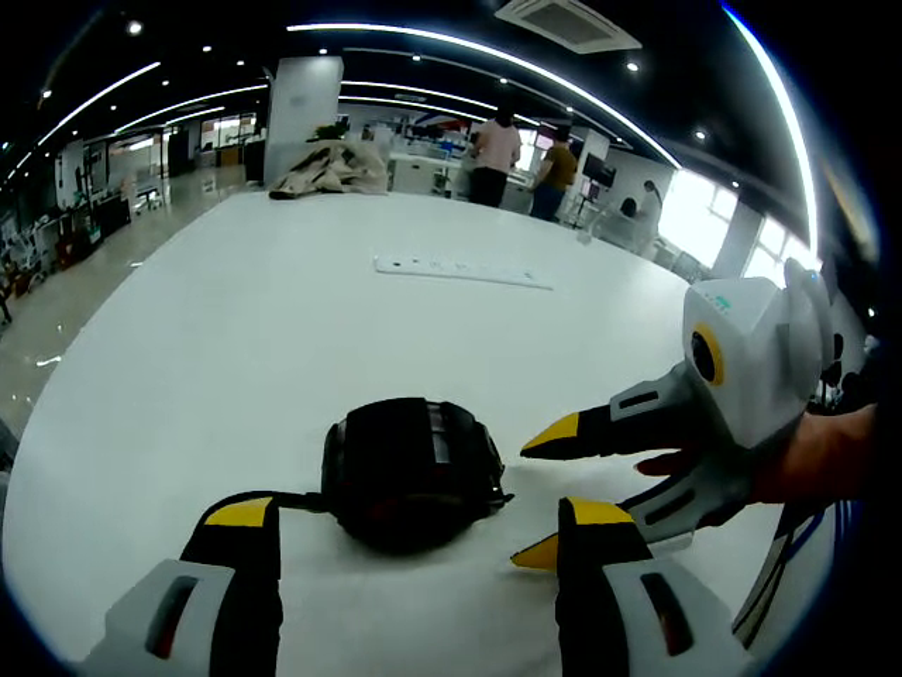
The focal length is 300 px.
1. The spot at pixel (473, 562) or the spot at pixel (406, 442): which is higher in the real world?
The spot at pixel (406, 442).
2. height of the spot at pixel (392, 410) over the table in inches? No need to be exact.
3 inches.
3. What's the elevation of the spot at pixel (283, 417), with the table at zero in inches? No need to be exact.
0 inches.
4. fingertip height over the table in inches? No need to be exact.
3 inches.
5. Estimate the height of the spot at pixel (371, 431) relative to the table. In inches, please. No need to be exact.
3 inches.
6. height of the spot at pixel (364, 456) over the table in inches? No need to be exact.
3 inches.
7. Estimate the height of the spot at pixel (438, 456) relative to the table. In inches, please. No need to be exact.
3 inches.
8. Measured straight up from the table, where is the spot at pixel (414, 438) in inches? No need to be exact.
3 inches.
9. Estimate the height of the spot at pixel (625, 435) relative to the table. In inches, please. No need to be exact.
3 inches.
